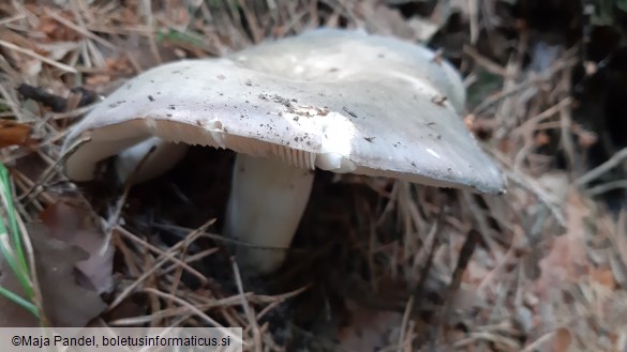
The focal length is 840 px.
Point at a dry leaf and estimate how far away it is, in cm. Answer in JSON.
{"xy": [83, 238], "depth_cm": 20.2}
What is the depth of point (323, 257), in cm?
24.5
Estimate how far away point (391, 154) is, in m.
0.17
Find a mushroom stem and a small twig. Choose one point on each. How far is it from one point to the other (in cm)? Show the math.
Mushroom stem: pixel (265, 210), depth ≈ 22.2 cm
Small twig: pixel (247, 308), depth ≈ 20.9 cm
Difference in the image plane ≈ 2.4 cm
Depth difference = 22.2 − 20.9 = 1.3 cm
Straight-line distance = √(difference in the image plane² + depth difference²) = √(2.4² + 1.3²) = 2.7 cm
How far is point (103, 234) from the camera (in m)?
0.20
